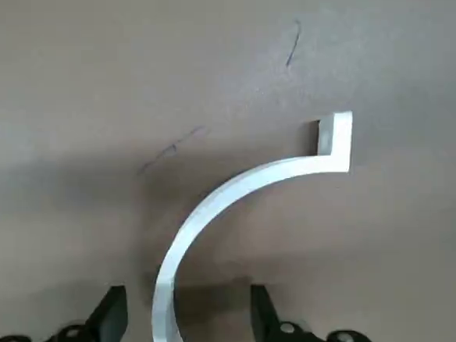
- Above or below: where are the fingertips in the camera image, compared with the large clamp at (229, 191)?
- Below
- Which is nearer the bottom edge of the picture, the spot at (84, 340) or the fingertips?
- The spot at (84, 340)
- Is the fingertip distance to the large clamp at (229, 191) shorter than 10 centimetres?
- Yes
